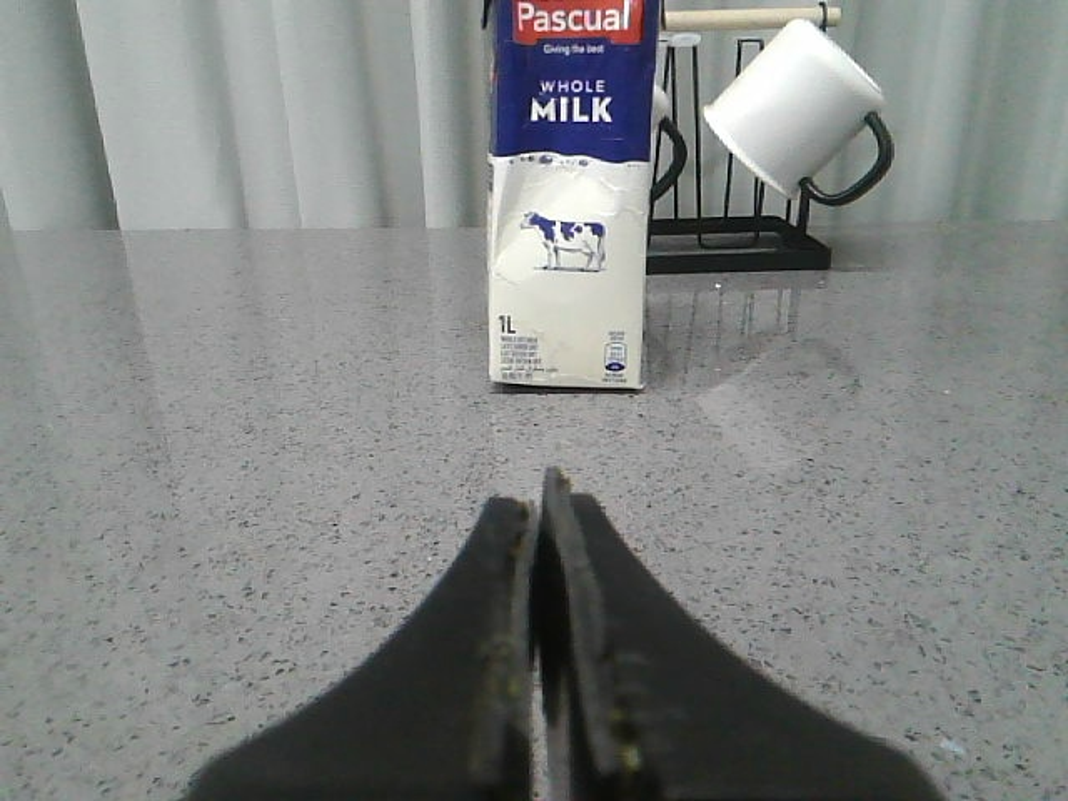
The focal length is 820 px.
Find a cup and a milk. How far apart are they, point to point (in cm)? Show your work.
Cup: at (803, 99), depth ≈ 52.8 cm
Milk: at (573, 59), depth ≈ 34.6 cm
Difference in the image plane ≈ 16.1 cm
Depth difference = 52.8 - 34.6 = 18.2 cm
Total distance = √(difference in the image plane² + depth difference²) = √(16.1² + 18.2²) = 24.3 cm
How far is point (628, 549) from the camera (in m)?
0.101
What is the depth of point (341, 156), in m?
0.759
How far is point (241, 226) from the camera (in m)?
0.802
